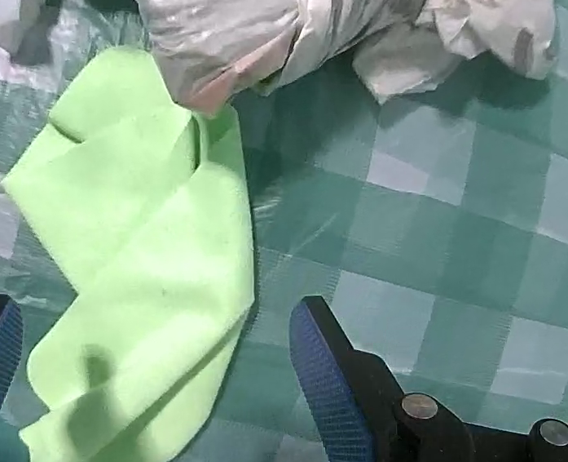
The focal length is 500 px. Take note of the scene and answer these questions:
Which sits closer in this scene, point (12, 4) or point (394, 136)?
point (12, 4)

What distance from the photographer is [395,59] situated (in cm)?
14.5

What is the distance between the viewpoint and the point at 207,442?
0.159 meters

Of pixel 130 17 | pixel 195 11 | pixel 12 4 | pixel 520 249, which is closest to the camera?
pixel 195 11

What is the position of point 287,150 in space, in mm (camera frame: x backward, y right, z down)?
(-156, 1, -25)

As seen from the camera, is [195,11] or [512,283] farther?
[512,283]

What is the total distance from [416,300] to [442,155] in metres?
0.048

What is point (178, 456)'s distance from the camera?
0.159 meters

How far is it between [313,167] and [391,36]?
47 mm

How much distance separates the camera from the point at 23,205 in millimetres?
145

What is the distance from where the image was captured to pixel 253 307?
0.158 meters

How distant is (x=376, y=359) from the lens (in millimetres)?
99

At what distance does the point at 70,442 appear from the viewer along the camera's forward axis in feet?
0.459

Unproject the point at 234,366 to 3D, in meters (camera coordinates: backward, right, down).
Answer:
(-0.159, -0.015, 0.044)

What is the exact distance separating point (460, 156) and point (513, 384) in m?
0.087

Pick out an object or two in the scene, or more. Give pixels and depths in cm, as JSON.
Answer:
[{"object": "green cloth", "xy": [146, 255], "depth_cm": 14.8}]

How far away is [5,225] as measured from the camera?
0.147 meters

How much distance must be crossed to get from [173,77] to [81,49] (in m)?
0.058
